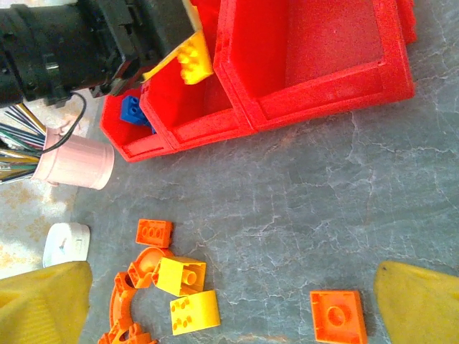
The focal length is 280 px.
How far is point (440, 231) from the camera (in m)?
0.167
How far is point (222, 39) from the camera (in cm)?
22.7
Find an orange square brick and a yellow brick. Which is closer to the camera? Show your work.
Orange square brick: pixel (153, 232), depth ≈ 35.7 cm
Yellow brick: pixel (193, 312), depth ≈ 26.6 cm
Comparison: 26.6 < 35.7
Answer: yellow brick
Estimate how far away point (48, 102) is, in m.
0.198
